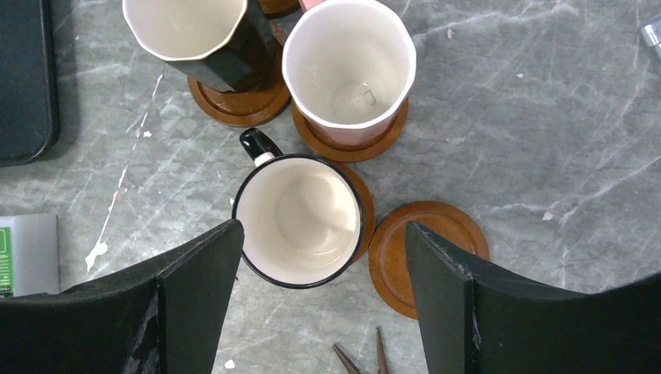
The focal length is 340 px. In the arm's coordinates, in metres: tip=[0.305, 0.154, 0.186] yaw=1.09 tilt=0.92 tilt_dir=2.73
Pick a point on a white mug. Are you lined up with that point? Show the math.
White mug: at (297, 209)
Spot straight below the gripper: (347, 215)
Error right in the picture ≈ -0.047 m
Error up in the picture ≈ 0.005 m
Picture right, in the arm's axes = (cos(yaw), sin(yaw)) = (cos(1.09), sin(1.09)) = (0.462, 0.887)
Picture up, in the arm's axes = (-sin(yaw), cos(yaw)) = (-0.887, 0.462)
Move = error right × picture right + error up × picture up = -0.047 × (0.462, 0.887) + 0.005 × (-0.887, 0.462) = (-0.026, -0.039) m
New position = tip + move = (0.305, 0.154) + (-0.026, -0.039) = (0.279, 0.115) m
Length of the move = √((-0.026)² + (-0.039)²) = 0.047 m
Lined up (within 0.02 m)? 0.047 ≥ 0.02, so no
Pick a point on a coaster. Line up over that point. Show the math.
Coaster: at (436, 214)
Spot straight below the gripper: (347, 215)
Error right in the picture ≈ 0.082 m
Error up in the picture ≈ 0.001 m
Picture right, in the arm's axes = (cos(yaw), sin(yaw)) = (cos(1.09), sin(1.09)) = (0.462, 0.887)
Picture up, in the arm's axes = (-sin(yaw), cos(yaw)) = (-0.887, 0.462)
Move = error right × picture right + error up × picture up = 0.082 × (0.462, 0.887) + 0.001 × (-0.887, 0.462) = (0.037, 0.073) m
New position = tip + move = (0.305, 0.154) + (0.037, 0.073) = (0.342, 0.227) m
Length of the move = √(0.037² + 0.073²) = 0.082 m
Already lined up (within 0.02 m)? 0.082 ≥ 0.02, so no
